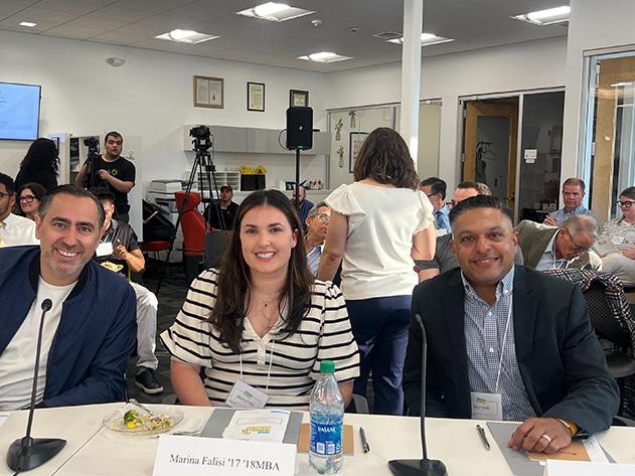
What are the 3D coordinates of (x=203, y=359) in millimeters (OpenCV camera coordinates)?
(-356, 381, 2056)

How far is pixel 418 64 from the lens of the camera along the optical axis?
19.1 ft

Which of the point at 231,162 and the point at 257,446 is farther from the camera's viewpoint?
the point at 231,162

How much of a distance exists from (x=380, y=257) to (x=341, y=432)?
1.57 meters

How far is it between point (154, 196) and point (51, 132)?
63.9 inches

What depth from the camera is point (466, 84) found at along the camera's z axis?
1002cm

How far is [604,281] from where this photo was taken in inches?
122

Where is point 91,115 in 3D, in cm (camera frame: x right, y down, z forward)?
(-319, -173, 924)

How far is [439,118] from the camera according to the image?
10.4 meters

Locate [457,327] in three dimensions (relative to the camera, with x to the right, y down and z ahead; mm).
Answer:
(415, 268, 2019)

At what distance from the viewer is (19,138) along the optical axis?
8588mm

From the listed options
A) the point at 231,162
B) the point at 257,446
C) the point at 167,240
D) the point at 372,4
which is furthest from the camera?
the point at 231,162

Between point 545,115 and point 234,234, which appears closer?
point 234,234

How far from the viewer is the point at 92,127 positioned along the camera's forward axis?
30.4ft

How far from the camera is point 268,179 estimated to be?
11304 mm

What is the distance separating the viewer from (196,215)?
27.1ft

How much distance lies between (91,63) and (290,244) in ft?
26.6

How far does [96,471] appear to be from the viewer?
4.63ft

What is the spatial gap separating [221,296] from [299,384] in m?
0.37

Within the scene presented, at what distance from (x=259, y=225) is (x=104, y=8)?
6149mm

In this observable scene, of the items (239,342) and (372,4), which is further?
(372,4)

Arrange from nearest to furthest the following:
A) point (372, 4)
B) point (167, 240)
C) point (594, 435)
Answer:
point (594, 435) → point (372, 4) → point (167, 240)

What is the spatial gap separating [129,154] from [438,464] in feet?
27.3
